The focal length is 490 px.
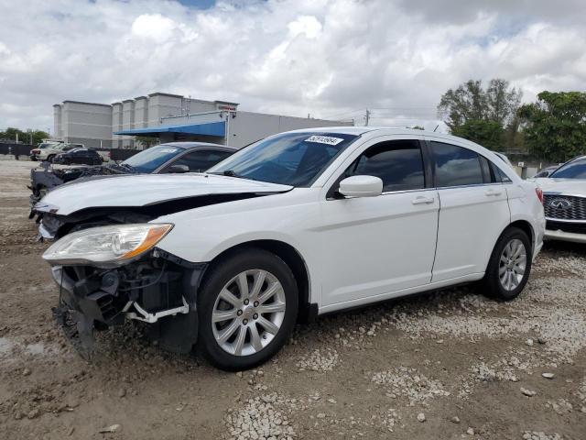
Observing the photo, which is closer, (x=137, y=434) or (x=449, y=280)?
(x=137, y=434)

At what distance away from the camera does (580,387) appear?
329cm

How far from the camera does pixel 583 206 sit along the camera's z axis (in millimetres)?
7363

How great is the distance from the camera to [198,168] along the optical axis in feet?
26.6

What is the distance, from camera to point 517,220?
5031 millimetres

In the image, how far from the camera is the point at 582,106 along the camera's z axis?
35.1m

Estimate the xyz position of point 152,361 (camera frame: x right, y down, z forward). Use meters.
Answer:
(-0.96, 0.97, 3.37)

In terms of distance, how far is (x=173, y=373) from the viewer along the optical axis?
3.24m

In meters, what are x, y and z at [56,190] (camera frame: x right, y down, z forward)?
(-1.82, -0.23, 3.80)

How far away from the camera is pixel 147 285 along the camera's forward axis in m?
2.85

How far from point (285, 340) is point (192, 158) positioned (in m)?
5.35

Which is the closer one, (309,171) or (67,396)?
(67,396)

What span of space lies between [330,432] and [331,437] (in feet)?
0.17

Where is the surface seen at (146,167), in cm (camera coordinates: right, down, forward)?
(-242, -87, 813)

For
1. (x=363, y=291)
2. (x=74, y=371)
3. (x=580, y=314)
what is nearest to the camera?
(x=74, y=371)

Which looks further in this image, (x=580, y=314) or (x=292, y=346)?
(x=580, y=314)

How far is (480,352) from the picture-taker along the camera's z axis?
3801 mm

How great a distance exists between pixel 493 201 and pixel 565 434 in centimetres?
250

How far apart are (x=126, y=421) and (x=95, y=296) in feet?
2.31

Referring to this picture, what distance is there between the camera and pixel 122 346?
3.55 m

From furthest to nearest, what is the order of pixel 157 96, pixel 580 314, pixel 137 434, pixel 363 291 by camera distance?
1. pixel 157 96
2. pixel 580 314
3. pixel 363 291
4. pixel 137 434

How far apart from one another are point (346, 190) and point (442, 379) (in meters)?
1.45

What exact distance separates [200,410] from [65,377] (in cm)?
95
